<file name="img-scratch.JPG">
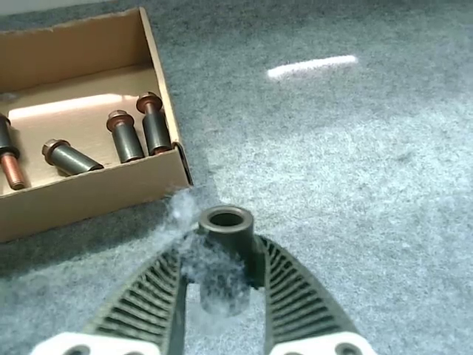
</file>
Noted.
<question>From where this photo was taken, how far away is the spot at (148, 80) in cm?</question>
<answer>30.1 centimetres</answer>
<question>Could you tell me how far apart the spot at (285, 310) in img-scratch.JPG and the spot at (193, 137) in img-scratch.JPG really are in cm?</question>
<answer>19.7 centimetres</answer>
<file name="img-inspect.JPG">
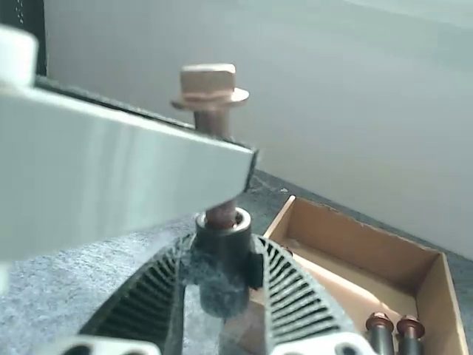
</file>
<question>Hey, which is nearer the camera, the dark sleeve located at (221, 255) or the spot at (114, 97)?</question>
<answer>The dark sleeve located at (221, 255)</answer>
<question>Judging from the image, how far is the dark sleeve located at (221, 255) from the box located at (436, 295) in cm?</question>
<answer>25.5 centimetres</answer>
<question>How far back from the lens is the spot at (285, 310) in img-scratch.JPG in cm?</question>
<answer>8.9 centimetres</answer>
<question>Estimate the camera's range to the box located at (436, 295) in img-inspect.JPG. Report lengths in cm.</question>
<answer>28.1 centimetres</answer>
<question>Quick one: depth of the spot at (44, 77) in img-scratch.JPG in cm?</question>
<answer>29.3 centimetres</answer>
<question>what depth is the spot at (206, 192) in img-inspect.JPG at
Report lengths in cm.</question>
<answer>7.9 centimetres</answer>
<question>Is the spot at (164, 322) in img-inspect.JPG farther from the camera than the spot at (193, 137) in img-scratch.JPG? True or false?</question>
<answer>False</answer>
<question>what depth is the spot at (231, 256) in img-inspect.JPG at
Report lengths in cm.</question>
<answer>10.5 centimetres</answer>
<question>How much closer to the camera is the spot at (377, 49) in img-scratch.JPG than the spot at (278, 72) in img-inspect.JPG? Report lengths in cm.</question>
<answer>13.3 centimetres</answer>
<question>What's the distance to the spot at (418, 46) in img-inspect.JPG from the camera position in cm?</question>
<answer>37.2 centimetres</answer>
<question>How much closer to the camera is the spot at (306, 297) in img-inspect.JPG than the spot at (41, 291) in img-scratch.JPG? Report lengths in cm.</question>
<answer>11.4 centimetres</answer>
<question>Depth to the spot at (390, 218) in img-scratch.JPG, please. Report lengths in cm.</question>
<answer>22.6 centimetres</answer>
